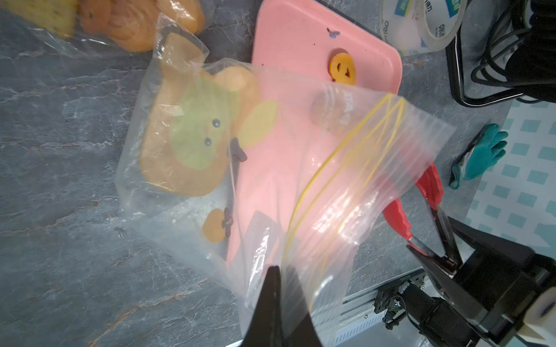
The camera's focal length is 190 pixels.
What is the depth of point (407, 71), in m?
0.30
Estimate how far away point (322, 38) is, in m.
0.22
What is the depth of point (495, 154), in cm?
50.3
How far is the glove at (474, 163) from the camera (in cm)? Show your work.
Physical span ≈ 19.7 cm
Edges: (454, 189), (501, 131)
Span in the image = √((501 - 454)² + (189 - 131)²) = 75 px
Distance from the camera = focal length × physical span / span in the image = 190 × 19.7 / 75 = 49.9 cm
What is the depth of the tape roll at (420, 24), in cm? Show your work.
Physical span ≈ 10.0 cm
Edges: (380, 28), (459, 28)
Span in the image = 459 - 380 = 79 px
Distance from the camera = focal length × physical span / span in the image = 190 × 10.0 / 79 = 24.1 cm
